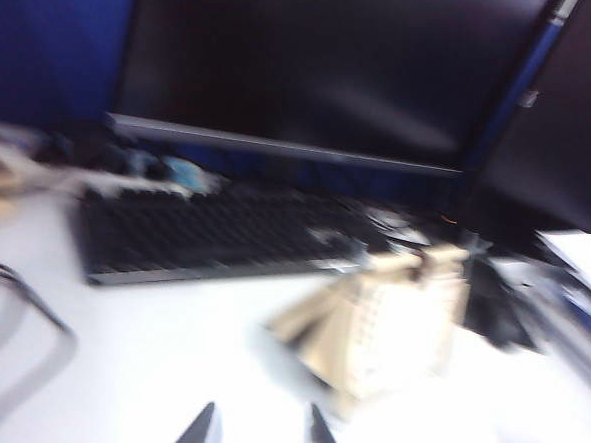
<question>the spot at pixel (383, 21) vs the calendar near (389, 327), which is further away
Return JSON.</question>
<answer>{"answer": "spot at pixel (383, 21)"}</answer>
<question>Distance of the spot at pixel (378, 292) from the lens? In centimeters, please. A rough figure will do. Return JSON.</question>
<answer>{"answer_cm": 41}</answer>
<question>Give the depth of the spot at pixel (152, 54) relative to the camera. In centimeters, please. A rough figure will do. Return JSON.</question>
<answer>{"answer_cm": 45}</answer>
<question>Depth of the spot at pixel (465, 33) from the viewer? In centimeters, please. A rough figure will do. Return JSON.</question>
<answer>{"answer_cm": 63}</answer>
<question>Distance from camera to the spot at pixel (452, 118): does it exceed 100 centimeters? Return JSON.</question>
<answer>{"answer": false}</answer>
